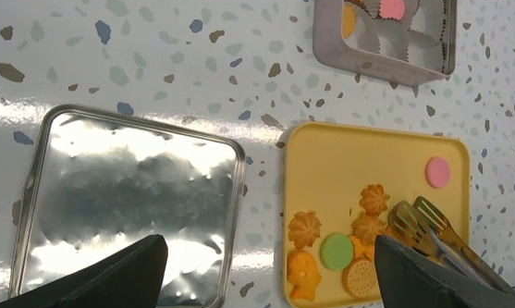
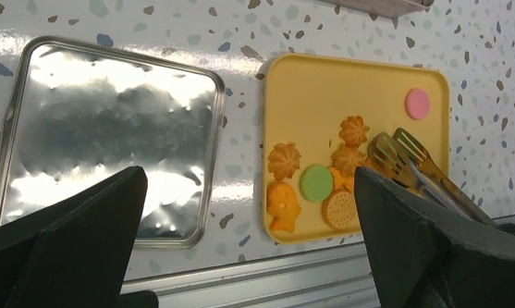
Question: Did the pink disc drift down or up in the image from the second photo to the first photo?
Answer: Down

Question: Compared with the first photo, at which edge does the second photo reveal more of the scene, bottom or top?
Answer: Bottom

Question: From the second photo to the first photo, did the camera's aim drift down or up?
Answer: Up

